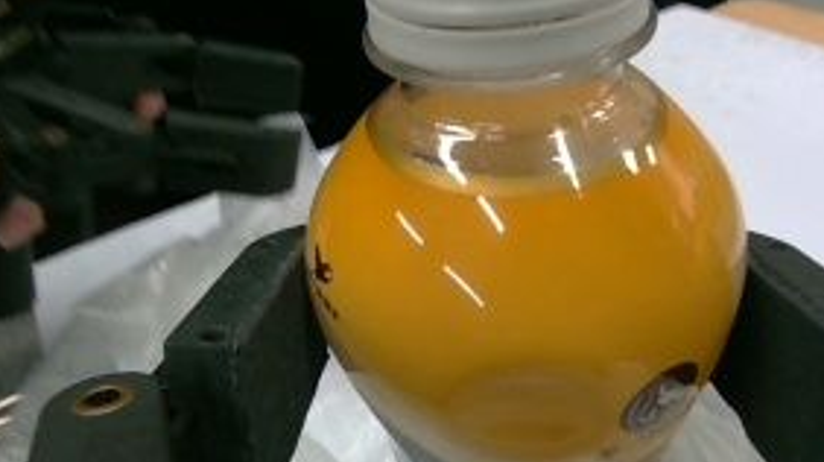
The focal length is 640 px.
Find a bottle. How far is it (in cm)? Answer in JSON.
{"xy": [530, 273], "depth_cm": 6.7}
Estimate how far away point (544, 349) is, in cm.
6.6
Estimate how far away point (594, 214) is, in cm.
6.8
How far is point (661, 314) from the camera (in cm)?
6.9
